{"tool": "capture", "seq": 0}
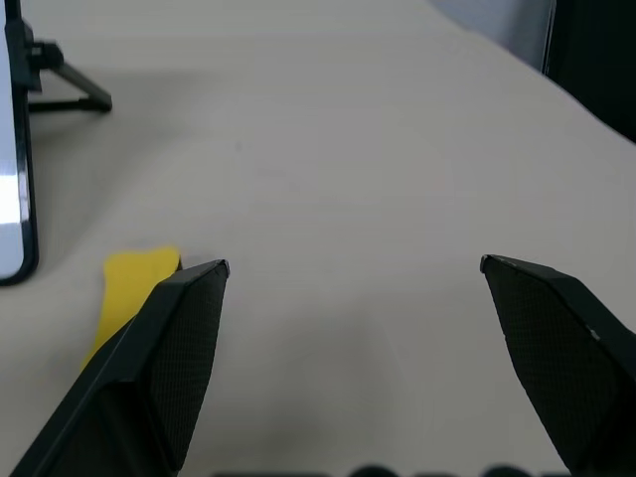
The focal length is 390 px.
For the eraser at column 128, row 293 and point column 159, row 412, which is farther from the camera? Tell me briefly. The eraser at column 128, row 293, by depth.
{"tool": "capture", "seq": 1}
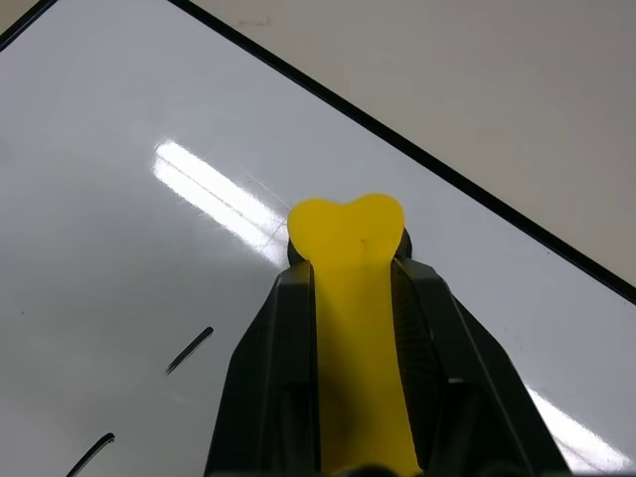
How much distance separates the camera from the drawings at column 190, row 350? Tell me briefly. 5 inches, roughly.
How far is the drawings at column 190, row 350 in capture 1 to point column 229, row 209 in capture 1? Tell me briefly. Roughly 2 inches.
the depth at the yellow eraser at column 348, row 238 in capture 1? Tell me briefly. Close to 4 inches.
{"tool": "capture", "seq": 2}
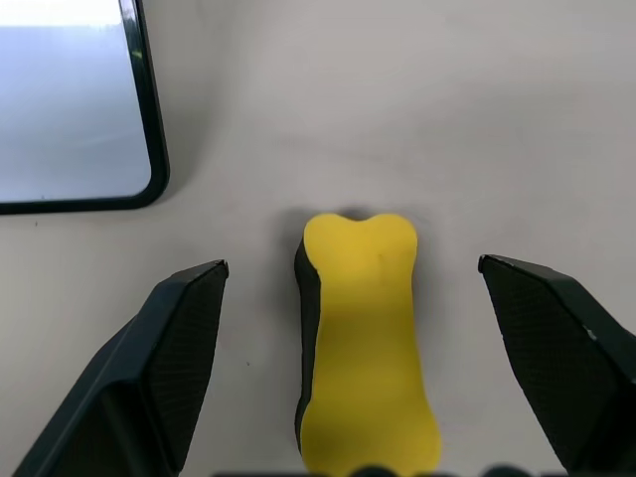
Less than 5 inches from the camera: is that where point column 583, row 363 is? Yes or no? Yes
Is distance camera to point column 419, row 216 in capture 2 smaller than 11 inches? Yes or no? Yes
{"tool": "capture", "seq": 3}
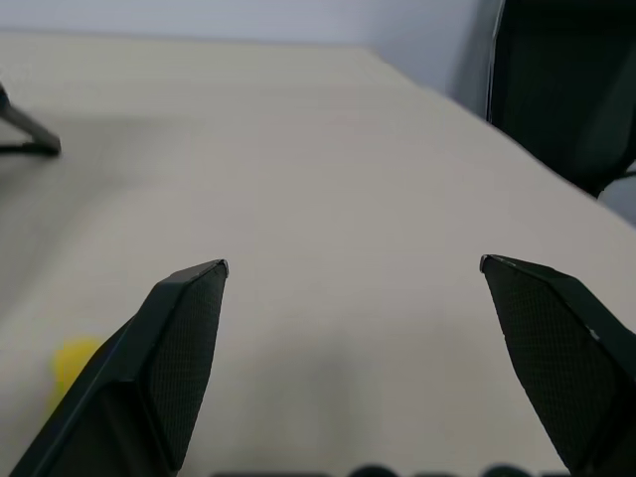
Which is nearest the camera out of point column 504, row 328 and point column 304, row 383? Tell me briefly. I'd say point column 504, row 328.
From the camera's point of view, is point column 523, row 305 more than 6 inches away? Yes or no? No
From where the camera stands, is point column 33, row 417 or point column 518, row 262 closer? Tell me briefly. Point column 518, row 262 is closer.
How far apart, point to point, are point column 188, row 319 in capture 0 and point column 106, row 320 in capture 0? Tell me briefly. I get 4 inches.
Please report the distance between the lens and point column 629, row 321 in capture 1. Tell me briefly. Depth: 5 inches.
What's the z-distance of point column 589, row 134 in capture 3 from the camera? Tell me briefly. It's 32 inches away.
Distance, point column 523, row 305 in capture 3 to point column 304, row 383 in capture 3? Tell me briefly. approx 4 inches
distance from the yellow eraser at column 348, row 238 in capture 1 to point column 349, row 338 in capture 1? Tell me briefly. It's about 1 inch.
